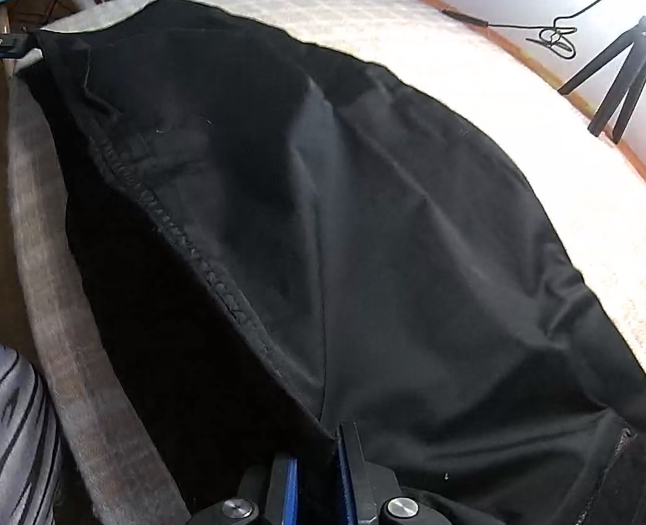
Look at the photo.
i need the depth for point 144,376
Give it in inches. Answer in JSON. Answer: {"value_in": 5.2}
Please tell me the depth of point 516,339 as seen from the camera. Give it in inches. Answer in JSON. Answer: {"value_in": 6.4}
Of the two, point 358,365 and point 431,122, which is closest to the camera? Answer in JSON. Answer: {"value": "point 358,365"}
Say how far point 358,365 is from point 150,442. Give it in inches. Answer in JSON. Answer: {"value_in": 3.4}
